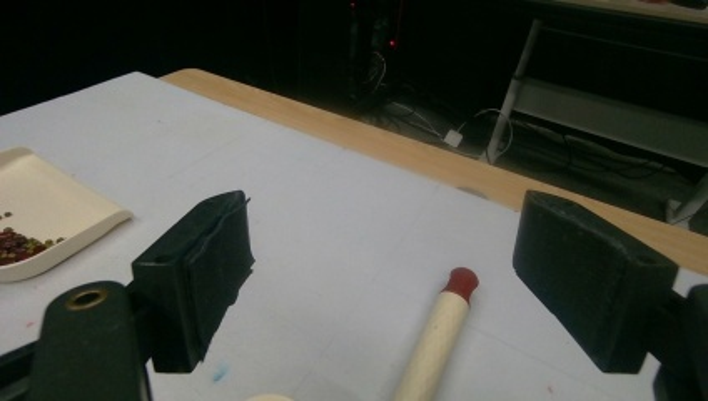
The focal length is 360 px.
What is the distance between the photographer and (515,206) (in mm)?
397

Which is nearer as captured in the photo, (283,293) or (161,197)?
(283,293)

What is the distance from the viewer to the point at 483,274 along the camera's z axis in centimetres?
29.8

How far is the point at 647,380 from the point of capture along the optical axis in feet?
0.782

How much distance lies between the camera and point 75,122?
0.447m

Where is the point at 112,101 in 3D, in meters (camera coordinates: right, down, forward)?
(-0.330, -0.136, 0.494)

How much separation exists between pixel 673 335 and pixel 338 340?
0.692ft

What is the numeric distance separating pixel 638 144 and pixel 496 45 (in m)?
0.657

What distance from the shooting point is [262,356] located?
23.6 cm

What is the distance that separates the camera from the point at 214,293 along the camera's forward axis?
76mm

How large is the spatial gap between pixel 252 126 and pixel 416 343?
33.5cm

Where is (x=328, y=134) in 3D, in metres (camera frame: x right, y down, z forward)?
(-0.034, -0.088, 0.489)

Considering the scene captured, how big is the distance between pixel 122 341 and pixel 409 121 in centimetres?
190.6

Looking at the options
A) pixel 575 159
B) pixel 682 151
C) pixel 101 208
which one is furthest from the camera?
pixel 575 159

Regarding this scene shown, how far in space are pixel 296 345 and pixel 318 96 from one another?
4.933 ft

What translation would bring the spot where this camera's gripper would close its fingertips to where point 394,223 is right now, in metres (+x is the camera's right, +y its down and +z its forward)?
(0.030, 0.015, 0.227)

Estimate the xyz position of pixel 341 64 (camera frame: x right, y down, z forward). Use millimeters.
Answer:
(-50, -576, 1538)

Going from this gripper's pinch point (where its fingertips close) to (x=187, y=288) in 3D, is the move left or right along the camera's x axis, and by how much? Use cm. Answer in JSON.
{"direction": "left", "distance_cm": 3.9}

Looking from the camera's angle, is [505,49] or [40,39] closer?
[40,39]

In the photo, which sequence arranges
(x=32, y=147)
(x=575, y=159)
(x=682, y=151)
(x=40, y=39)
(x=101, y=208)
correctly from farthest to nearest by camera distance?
(x=575, y=159) > (x=682, y=151) > (x=40, y=39) > (x=32, y=147) > (x=101, y=208)

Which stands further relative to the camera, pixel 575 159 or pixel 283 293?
pixel 575 159

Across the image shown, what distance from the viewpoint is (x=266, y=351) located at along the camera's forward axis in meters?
0.239

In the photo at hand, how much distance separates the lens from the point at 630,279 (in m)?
0.064

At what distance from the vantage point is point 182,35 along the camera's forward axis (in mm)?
1262

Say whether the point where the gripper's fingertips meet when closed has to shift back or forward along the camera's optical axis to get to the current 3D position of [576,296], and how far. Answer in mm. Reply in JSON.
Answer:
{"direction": "back", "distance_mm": 36}

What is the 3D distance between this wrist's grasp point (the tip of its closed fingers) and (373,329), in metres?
0.166

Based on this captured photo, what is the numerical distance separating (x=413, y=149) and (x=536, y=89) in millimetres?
1207
